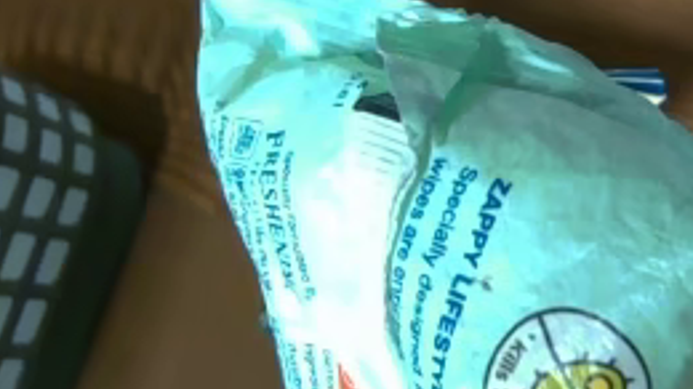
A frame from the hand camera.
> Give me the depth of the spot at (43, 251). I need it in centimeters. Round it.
About 51 centimeters from the camera.
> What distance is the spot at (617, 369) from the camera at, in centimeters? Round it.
6 centimeters or so.
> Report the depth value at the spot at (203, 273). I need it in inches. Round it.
It's roughly 20 inches from the lens.
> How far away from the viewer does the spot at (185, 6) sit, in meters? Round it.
The depth is 0.59 meters.
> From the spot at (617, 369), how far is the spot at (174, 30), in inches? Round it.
About 22 inches.
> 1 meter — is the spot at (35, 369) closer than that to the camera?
yes
